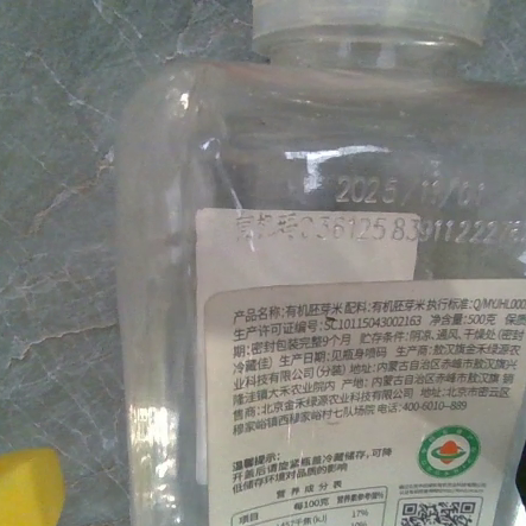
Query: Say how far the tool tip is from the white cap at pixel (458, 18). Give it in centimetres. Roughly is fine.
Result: The white cap at pixel (458, 18) is located 11 cm from the end effector's fingertips.
